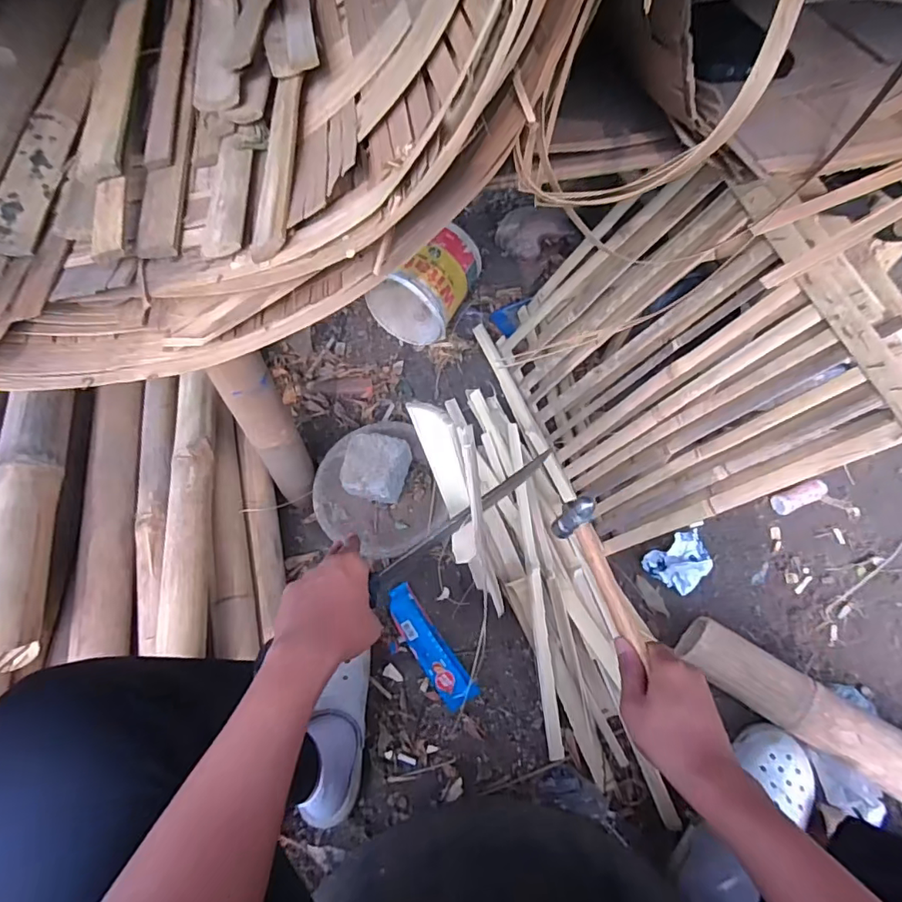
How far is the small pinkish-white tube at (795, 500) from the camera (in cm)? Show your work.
Edge pixels: (772, 509), (826, 484)
Real size ≈ 10.6 cm
Size in the image = √((826 - 772)² + (509 - 484)²) = 60 px
Focal length ≈ 520 px
Depth = focal length · real size / size in the image = 520 · 10.6 / 60 = 91.9 cm
